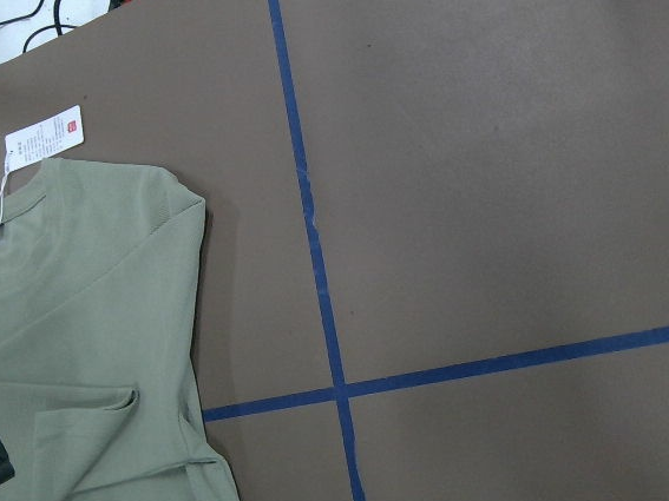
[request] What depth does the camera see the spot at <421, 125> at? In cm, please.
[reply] 41.8 cm.
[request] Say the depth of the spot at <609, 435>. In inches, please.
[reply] Around 13.6 in.
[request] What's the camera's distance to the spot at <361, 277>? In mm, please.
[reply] It's roughly 420 mm from the lens.
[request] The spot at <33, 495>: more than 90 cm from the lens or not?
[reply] nope
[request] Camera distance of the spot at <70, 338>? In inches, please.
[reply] Somewhere near 20.2 in.
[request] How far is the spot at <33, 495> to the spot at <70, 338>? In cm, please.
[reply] I get 14.0 cm.
